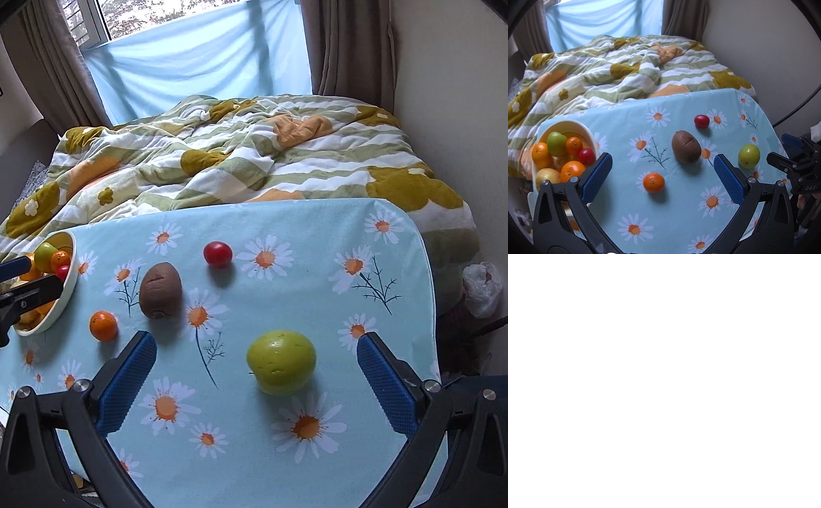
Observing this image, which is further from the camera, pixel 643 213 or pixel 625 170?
pixel 625 170

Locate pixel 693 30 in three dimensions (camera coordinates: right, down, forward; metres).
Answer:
(0.338, -1.007, 1.061)

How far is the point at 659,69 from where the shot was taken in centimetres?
64.5

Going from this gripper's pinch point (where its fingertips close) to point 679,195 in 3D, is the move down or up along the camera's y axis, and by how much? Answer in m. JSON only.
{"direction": "down", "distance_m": 0.102}

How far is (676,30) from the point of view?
1.042 m

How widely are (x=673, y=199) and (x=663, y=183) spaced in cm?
4.5

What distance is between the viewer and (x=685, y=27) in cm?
102.7

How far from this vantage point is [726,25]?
0.692 metres

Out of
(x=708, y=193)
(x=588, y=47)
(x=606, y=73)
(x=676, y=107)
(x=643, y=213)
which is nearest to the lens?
(x=643, y=213)

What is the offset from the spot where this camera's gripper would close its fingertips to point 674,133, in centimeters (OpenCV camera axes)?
(2.2, -0.7, 10.0)

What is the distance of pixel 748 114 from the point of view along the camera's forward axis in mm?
306

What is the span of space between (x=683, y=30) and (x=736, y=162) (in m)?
1.366

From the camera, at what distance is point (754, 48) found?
0.553m

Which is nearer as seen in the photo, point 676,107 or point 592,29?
point 676,107

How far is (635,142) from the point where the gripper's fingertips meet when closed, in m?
0.117

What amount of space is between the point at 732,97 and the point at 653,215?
37.9cm

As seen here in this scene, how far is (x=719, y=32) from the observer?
80.1 centimetres

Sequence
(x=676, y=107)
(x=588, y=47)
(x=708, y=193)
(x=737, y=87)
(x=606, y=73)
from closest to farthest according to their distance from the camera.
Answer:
1. (x=708, y=193)
2. (x=676, y=107)
3. (x=737, y=87)
4. (x=606, y=73)
5. (x=588, y=47)

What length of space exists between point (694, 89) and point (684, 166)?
1.356 ft

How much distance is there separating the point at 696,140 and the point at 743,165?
0.424ft

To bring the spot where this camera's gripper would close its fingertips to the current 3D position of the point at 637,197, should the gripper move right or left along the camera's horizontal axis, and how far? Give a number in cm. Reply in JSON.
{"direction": "left", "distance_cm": 4.7}

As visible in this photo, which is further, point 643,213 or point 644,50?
point 644,50

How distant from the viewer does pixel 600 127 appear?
0.789ft

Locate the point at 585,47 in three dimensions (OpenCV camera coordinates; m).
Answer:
(-0.681, -0.620, 0.742)

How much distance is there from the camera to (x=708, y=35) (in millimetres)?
961

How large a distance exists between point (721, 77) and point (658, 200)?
614 millimetres

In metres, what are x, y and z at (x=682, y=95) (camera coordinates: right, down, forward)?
(0.050, -0.064, 0.317)
